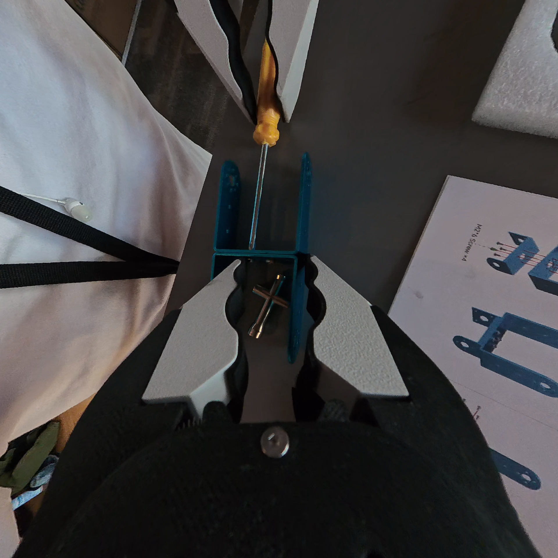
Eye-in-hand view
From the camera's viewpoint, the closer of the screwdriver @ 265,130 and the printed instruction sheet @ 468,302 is the printed instruction sheet.
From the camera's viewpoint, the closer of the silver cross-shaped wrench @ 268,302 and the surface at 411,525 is the surface at 411,525.
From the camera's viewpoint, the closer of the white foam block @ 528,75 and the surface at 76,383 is the white foam block @ 528,75.
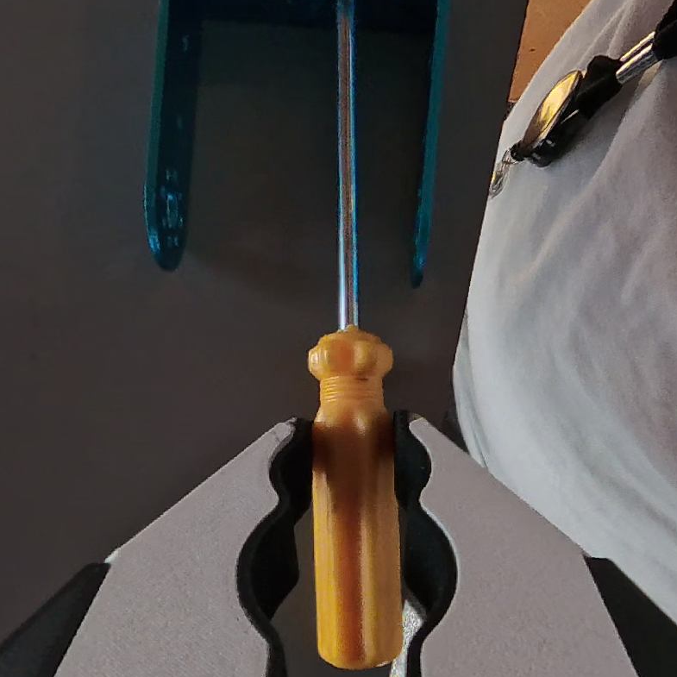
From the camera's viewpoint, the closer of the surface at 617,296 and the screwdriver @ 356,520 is the screwdriver @ 356,520.
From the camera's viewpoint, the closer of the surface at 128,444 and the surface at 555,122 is the surface at 128,444.
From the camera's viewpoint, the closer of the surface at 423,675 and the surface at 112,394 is the surface at 423,675.
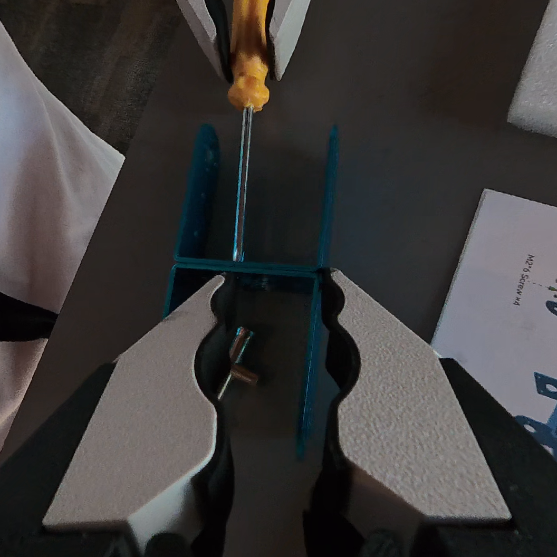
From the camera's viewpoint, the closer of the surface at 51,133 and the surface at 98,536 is the surface at 98,536.
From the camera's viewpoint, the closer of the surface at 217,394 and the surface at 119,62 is the surface at 217,394.
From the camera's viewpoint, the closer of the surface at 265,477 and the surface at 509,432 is the surface at 509,432.
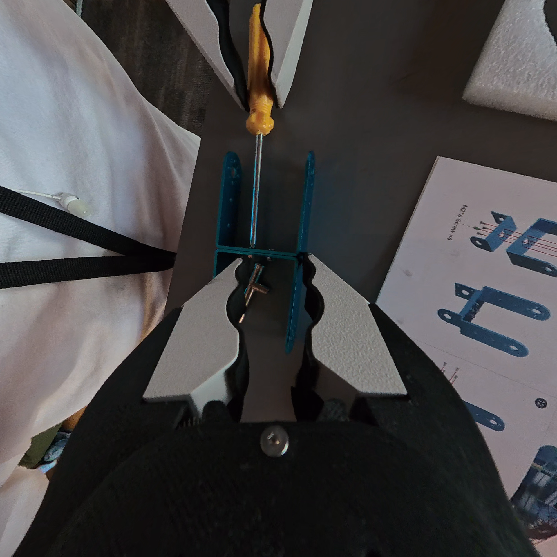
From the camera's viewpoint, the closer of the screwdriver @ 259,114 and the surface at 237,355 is the surface at 237,355.
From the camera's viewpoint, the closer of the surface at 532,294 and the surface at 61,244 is the surface at 532,294.
